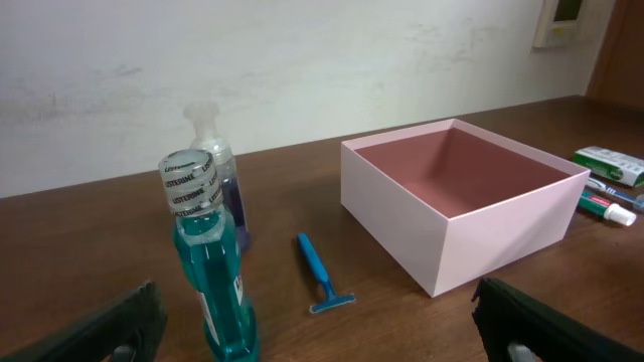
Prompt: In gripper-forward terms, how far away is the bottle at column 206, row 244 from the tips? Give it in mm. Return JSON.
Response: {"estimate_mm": 82}

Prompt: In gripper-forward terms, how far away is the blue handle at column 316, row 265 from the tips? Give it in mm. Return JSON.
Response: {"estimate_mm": 188}

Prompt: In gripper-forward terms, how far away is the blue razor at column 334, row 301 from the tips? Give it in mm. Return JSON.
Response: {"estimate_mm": 156}

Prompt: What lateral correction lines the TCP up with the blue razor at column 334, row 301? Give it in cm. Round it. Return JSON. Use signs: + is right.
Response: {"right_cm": 1}

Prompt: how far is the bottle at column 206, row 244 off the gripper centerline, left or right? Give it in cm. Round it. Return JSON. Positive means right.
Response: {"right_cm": -7}

